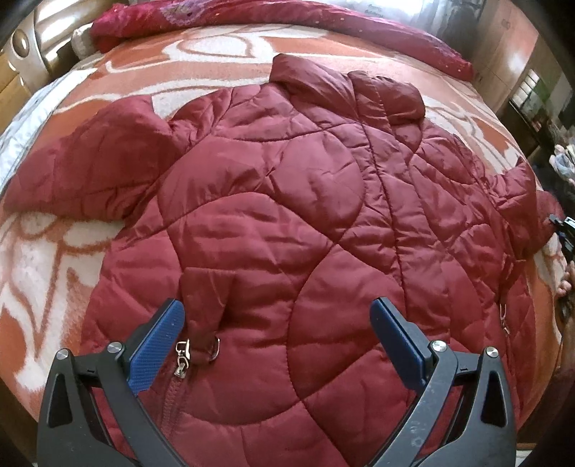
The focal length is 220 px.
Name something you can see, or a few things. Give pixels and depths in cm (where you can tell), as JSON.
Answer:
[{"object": "dark red quilted puffer jacket", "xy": [287, 200], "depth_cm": 15.6}, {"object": "crimson rolled quilt", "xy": [272, 18]}]

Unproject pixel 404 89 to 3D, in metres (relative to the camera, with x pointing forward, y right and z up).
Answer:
(0.246, 0.199, 0.228)

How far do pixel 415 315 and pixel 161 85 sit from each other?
1.590ft

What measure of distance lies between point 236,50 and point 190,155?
412mm

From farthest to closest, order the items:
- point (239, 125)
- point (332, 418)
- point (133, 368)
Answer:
point (239, 125), point (332, 418), point (133, 368)

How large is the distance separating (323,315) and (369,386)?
57 mm

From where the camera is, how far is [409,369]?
62 mm

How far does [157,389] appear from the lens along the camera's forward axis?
0.322 ft

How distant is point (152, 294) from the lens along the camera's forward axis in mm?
123

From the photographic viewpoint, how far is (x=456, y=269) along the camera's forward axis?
0.146m

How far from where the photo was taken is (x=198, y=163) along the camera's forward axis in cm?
16.8

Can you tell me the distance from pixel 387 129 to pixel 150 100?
294 mm

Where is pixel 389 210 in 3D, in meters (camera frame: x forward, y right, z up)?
(0.170, 0.096, 0.021)

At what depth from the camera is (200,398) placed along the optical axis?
97 millimetres

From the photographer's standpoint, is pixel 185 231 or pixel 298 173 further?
pixel 298 173

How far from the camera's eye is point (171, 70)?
0.324m

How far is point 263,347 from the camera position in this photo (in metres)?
0.114

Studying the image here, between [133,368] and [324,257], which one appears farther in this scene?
[324,257]
